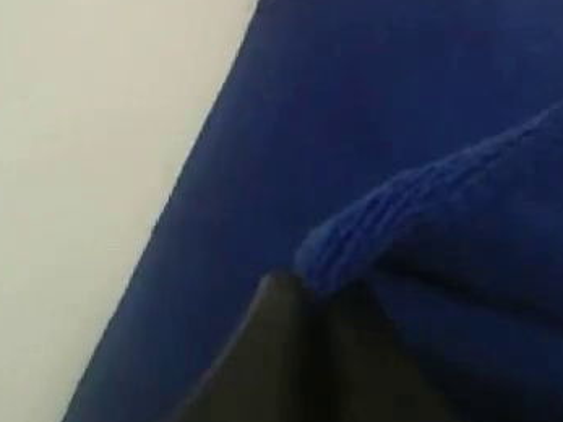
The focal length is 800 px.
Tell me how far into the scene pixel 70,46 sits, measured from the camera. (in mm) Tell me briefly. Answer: The distance between the lens and pixel 70,46 is 405 millimetres.
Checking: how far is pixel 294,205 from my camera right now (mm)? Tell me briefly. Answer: Looking through the camera, pixel 294,205 is about 335 millimetres away.
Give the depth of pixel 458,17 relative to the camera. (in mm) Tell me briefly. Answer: Pixel 458,17 sits 320 millimetres from the camera.
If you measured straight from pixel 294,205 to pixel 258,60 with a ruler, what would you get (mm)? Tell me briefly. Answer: The 3D distance between pixel 294,205 and pixel 258,60 comes to 71 millimetres.
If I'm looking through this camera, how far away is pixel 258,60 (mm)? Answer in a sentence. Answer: From the look of it, pixel 258,60 is 357 millimetres from the camera.
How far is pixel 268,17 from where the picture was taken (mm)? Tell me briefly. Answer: Measured from the camera, pixel 268,17 is 360 millimetres away.
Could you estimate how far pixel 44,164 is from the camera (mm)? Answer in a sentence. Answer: The distance between the camera and pixel 44,164 comes out to 397 millimetres.
